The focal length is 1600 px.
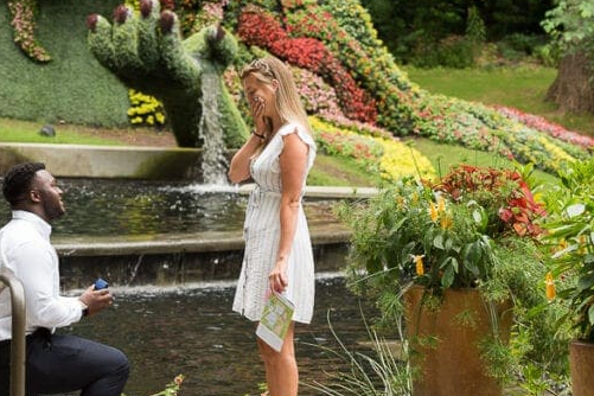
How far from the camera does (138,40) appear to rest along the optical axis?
16.0 meters

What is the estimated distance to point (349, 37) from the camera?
20.5 meters

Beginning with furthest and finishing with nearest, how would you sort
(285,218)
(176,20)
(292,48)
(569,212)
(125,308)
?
(292,48) → (176,20) → (125,308) → (285,218) → (569,212)

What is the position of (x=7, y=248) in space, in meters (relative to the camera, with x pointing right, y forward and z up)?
(-1.04, 5.73, -0.18)

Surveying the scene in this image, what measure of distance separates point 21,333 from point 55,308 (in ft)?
3.42

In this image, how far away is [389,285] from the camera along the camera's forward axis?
6.78 meters

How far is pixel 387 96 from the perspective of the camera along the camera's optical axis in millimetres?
20452

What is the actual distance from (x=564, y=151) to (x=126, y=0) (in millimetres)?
5845

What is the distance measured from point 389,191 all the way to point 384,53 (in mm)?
14283

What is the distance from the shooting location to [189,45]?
16.6 metres

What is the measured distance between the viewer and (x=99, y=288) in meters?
5.84

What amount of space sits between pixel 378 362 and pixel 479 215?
258cm

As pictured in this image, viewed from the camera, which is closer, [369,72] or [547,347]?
[547,347]

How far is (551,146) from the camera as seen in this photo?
66.0 ft

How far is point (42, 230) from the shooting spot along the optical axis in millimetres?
5835

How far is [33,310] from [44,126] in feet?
41.9

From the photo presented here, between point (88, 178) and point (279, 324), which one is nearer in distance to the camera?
point (279, 324)

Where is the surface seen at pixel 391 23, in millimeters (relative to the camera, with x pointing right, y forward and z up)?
(1899, 32218, 3508)

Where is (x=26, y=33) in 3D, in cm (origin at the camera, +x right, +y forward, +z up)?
(-326, 1916, 198)

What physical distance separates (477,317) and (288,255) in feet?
2.79

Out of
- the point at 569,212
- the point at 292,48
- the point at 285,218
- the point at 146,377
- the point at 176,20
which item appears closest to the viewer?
the point at 569,212

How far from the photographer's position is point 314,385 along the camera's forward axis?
7.84 m

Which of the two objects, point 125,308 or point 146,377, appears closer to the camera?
point 146,377
